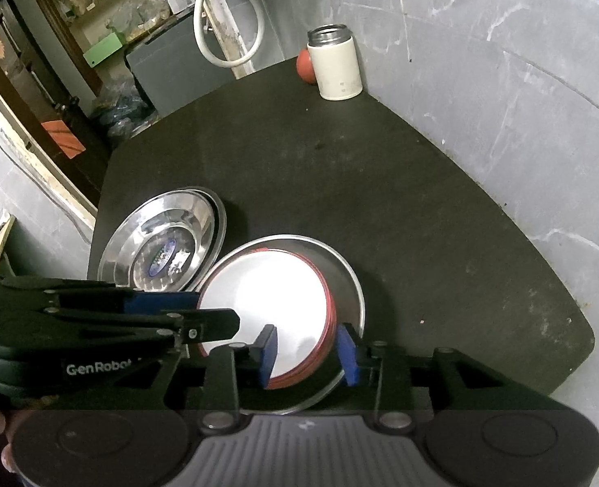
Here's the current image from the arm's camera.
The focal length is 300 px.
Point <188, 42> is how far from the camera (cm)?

91.5 centimetres

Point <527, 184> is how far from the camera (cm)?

19.9 centimetres

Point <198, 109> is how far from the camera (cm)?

54.4 centimetres

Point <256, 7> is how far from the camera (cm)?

57.0 centimetres

